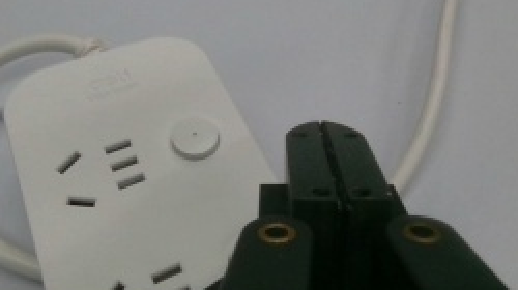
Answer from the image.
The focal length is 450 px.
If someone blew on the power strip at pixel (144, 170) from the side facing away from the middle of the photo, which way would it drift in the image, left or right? Right.
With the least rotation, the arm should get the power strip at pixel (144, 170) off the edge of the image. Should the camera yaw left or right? Right.
